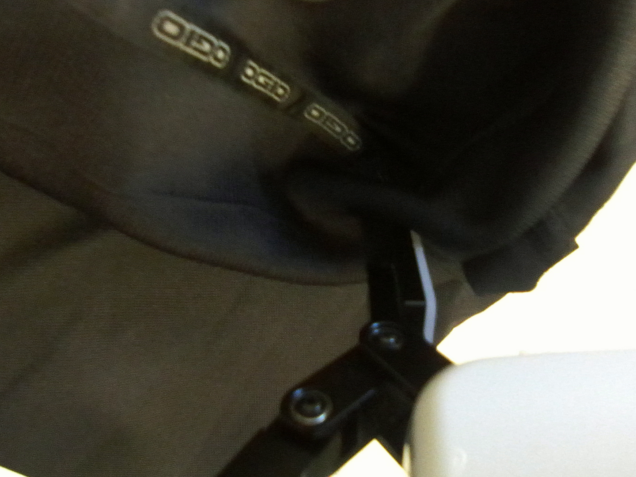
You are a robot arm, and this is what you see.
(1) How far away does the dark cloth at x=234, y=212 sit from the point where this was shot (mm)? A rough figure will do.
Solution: 155
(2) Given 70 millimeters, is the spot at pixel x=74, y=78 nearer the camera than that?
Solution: no
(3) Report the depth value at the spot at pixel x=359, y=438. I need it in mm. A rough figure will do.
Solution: 98
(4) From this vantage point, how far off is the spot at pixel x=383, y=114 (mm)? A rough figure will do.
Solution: 158
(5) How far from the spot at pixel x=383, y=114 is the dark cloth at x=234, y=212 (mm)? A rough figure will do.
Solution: 58
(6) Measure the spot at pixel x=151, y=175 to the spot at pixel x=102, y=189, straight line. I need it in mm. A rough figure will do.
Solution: 14
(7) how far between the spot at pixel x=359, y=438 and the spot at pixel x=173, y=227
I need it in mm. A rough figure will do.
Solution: 85
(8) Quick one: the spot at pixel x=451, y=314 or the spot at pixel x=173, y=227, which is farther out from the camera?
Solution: spot at pixel x=451, y=314
